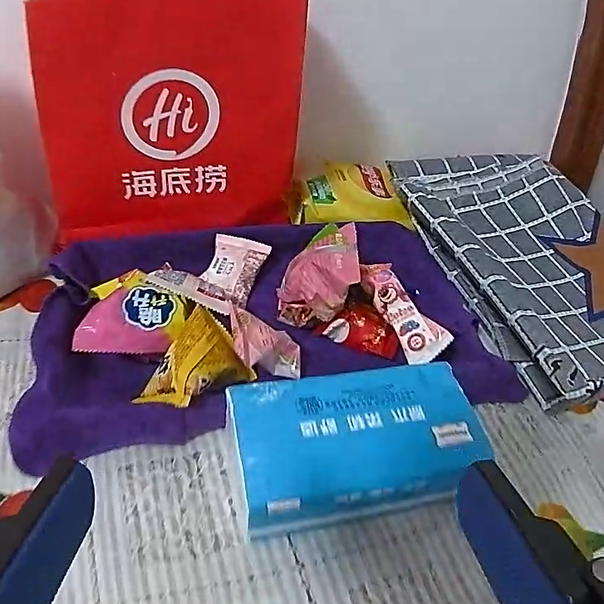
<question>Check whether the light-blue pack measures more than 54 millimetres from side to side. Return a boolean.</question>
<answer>True</answer>
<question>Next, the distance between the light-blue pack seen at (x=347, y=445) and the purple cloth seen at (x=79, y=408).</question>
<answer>174 millimetres.</answer>
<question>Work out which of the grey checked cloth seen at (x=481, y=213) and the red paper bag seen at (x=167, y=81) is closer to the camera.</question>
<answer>The red paper bag.</answer>
